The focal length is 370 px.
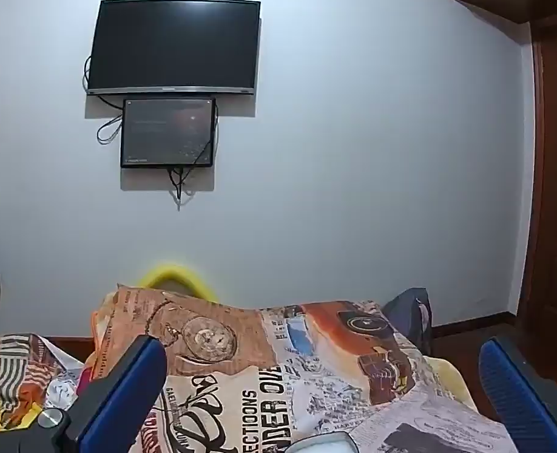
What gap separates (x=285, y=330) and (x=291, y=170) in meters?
0.86

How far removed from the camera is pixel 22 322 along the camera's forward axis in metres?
1.47

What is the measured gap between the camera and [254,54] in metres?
1.49

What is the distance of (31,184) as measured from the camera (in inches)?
55.37

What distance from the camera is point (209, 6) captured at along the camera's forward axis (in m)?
1.41

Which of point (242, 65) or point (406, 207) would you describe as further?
point (406, 207)

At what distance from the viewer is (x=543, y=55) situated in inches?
67.16

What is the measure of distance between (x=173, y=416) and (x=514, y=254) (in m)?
2.30

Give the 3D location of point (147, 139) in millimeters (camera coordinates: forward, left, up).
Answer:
(1436, 540, 350)

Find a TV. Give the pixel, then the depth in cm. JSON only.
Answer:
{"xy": [173, 48], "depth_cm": 140.6}

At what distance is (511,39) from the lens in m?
1.84

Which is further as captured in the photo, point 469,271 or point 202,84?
point 469,271

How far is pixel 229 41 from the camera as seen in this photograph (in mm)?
1454

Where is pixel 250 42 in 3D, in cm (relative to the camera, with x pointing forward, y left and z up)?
(147.5, 13.6, 78.9)

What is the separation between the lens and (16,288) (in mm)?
1443

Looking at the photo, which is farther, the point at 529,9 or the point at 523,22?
the point at 523,22

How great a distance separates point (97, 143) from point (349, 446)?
1.50 metres

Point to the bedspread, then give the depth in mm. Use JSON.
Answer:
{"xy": [225, 449], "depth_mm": 447}

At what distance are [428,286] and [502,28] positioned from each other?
1709mm
